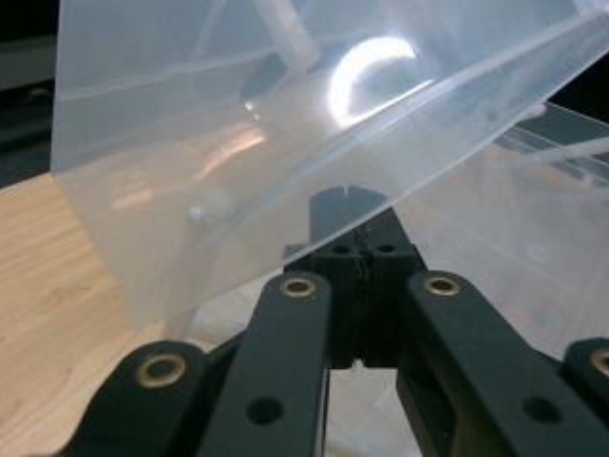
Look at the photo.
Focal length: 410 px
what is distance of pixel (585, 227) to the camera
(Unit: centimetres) roughly 43.4 cm
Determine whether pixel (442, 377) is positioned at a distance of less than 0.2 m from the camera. yep
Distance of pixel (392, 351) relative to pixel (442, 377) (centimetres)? roughly 2.7 cm
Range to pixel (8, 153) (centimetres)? roughly 160.7 cm
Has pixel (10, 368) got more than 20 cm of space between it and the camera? yep
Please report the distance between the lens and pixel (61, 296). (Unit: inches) roughly 13.5 in
